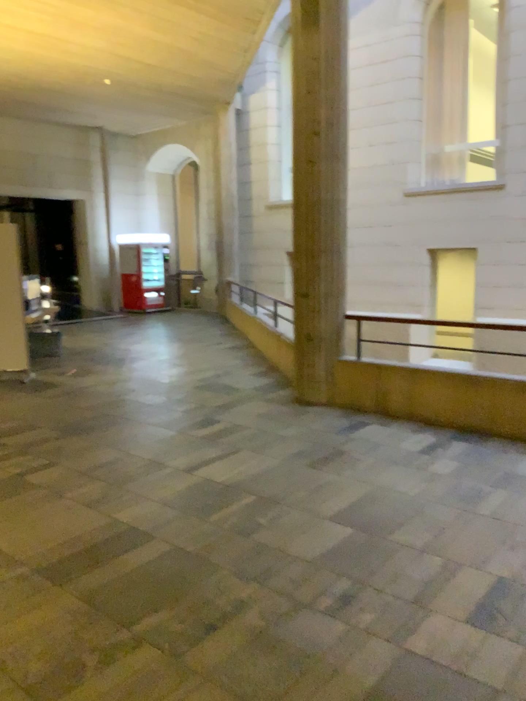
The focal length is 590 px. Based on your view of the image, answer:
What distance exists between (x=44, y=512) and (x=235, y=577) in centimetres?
140

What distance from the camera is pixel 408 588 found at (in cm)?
269

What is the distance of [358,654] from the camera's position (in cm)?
225

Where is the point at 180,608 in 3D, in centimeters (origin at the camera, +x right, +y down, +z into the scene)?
(-36, 116, 257)

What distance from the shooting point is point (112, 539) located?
3.19m

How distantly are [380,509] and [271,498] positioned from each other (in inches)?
26.8

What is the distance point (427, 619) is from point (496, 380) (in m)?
2.85

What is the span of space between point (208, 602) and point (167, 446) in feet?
7.04

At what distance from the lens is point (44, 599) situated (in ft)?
8.64

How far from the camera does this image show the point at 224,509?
11.7ft

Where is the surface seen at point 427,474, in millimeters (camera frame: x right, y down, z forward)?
(1139, 902, 4035)

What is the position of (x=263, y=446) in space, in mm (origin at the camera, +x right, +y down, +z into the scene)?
(9, 824, 4664)

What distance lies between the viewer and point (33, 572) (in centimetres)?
287

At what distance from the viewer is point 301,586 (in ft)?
8.95

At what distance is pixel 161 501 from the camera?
3676mm

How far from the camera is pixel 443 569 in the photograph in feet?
9.32
